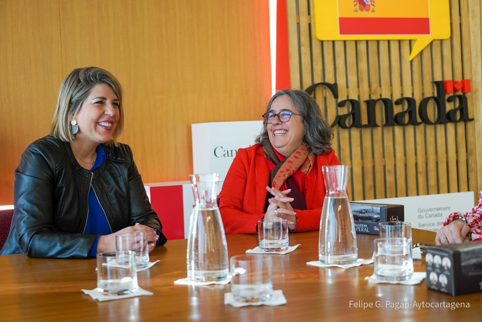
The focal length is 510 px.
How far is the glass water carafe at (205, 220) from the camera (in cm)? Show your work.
Edge pixels: (208, 174), (207, 281)
Actual size ≈ 29.3 cm
Size in pixels = √((208 - 207)² + (281 - 174)²) = 107 px
Distance = focal length · actual size / size in pixels = 510 · 29.3 / 107 = 139.7 cm
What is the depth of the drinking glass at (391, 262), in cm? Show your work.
Edge pixels: (394, 237), (394, 281)
Actual size ≈ 11.8 cm
Size in pixels = 281 - 237 = 44 px
Distance = focal length · actual size / size in pixels = 510 · 11.8 / 44 = 136.8 cm
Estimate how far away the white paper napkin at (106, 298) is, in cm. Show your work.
Edge pixels: (85, 294), (152, 293)
Actual size ≈ 17.2 cm
Size in pixels = √((152 - 85)² + (294 - 293)²) = 67 px
Distance = focal length · actual size / size in pixels = 510 · 17.2 / 67 = 130.9 cm
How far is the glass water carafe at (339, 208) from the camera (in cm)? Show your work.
Edge pixels: (338, 165), (338, 264)
Actual size ≈ 29.9 cm
Size in pixels = 264 - 165 = 99 px
Distance = focal length · actual size / size in pixels = 510 · 29.9 / 99 = 154.0 cm
